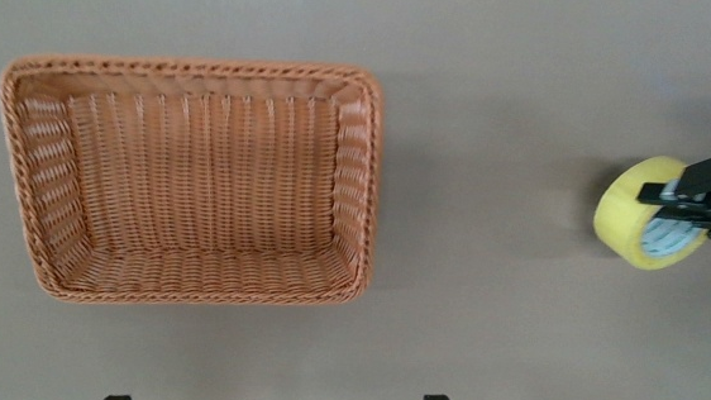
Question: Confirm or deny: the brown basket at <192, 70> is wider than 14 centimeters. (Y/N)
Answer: Y.

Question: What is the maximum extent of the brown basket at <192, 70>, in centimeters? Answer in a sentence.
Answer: Taking its longest dimension, the brown basket at <192, 70> measures about 33.6 centimeters.

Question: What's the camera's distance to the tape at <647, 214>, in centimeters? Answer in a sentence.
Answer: The camera is separated from the tape at <647, 214> by 48.1 centimeters.

